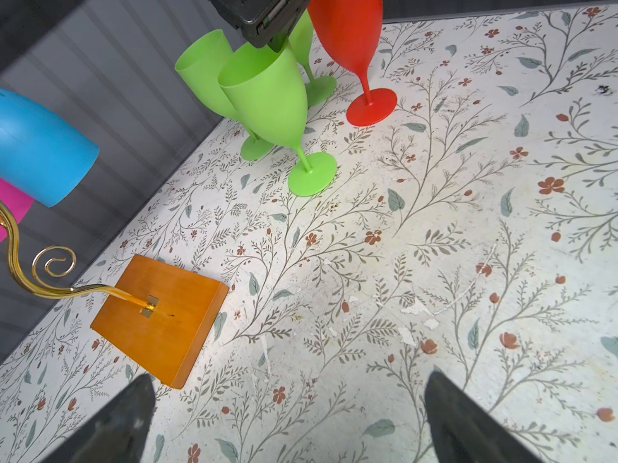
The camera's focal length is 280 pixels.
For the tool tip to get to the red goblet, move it 5.9 cm to the right, 15.0 cm up and 29.6 cm forward.
